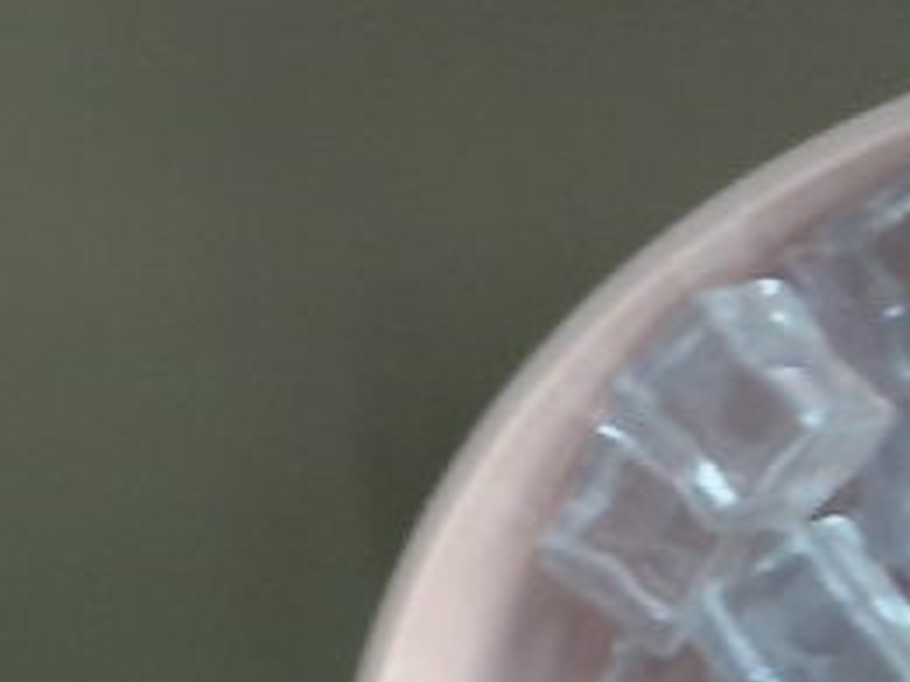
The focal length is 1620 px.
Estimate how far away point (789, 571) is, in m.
0.198
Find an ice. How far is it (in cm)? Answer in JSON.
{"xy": [743, 403], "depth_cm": 18.9}
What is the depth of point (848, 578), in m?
0.197
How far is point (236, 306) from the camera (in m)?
0.290
